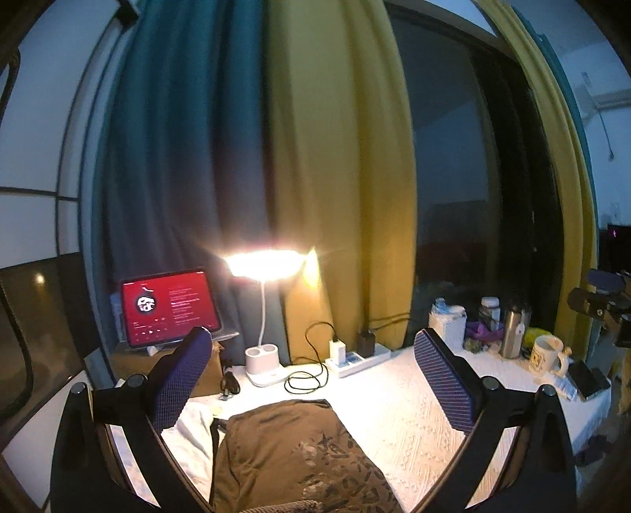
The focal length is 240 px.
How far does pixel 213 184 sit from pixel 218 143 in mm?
103

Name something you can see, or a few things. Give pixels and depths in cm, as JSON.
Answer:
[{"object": "white textured bedspread", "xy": [402, 410], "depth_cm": 42.4}]

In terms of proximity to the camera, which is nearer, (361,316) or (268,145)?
(268,145)

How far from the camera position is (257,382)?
1.800 feet

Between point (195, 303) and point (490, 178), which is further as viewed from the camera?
point (490, 178)

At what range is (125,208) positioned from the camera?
1.677 feet

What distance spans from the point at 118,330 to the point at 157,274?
7.38 inches

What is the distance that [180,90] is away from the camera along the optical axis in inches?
18.36

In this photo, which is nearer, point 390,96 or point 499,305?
point 390,96

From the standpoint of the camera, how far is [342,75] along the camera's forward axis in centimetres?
51.3

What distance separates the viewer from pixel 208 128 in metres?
0.487

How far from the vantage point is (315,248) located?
0.568 meters

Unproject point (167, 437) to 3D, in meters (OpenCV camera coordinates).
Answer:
(-0.275, 0.334, 0.289)

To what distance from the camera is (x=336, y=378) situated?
1.920ft

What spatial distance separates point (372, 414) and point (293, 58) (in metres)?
0.864

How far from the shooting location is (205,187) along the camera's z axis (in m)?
0.518

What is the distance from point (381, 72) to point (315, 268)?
1.846 ft

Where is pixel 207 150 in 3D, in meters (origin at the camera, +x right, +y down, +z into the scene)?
(-0.262, -0.261, 0.499)
